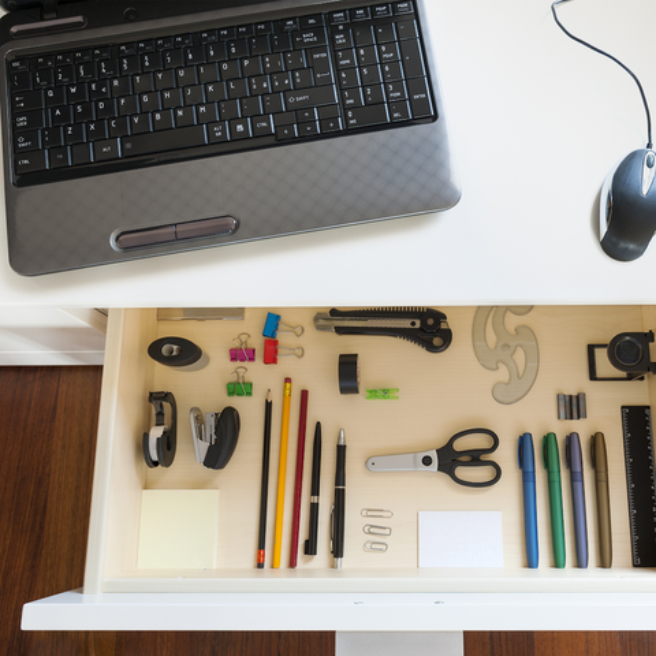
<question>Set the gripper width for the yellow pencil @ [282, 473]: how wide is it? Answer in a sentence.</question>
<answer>Side to side, the width of the yellow pencil @ [282, 473] is about 0.8 cm.</answer>
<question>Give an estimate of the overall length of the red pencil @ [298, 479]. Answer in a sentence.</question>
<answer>The physical length of the red pencil @ [298, 479] comes to roughly 17.7 cm.</answer>
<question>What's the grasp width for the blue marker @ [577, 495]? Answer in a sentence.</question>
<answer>Side to side, the width of the blue marker @ [577, 495] is about 1.2 cm.</answer>
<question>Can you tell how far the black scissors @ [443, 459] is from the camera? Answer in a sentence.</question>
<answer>The black scissors @ [443, 459] is at a depth of 83.0 cm.</answer>
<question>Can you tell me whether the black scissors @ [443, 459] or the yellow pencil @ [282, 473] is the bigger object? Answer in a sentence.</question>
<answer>In reality, between the black scissors @ [443, 459] and the yellow pencil @ [282, 473], the bigger object is the yellow pencil.</answer>
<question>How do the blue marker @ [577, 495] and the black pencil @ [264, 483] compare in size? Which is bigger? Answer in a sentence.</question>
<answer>Of the two objects, the blue marker @ [577, 495] and the black pencil @ [264, 483], the larger is the black pencil.</answer>
